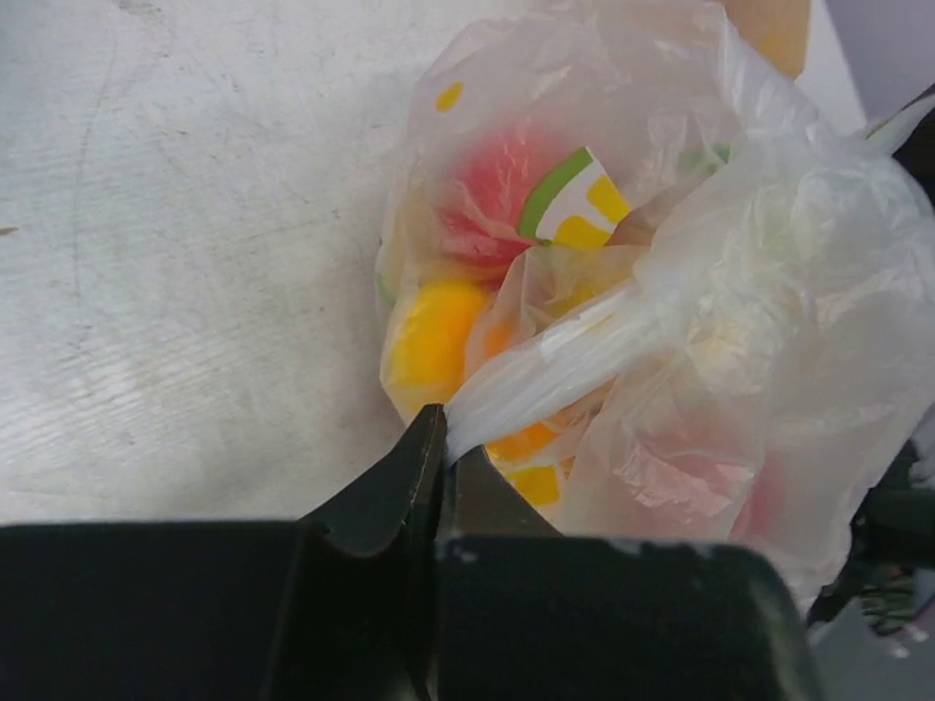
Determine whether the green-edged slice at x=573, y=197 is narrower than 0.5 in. No
